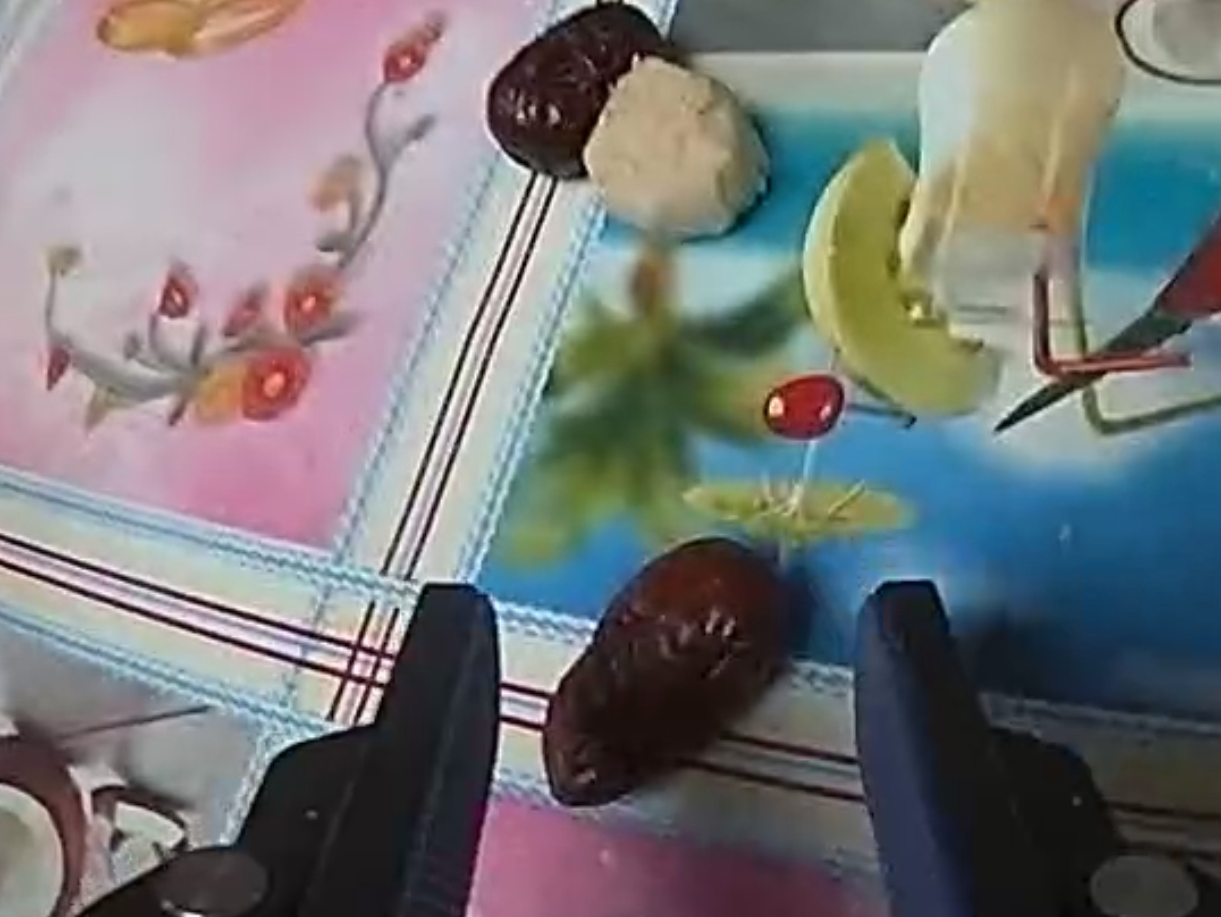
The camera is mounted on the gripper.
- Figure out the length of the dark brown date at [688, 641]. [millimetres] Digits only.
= 34
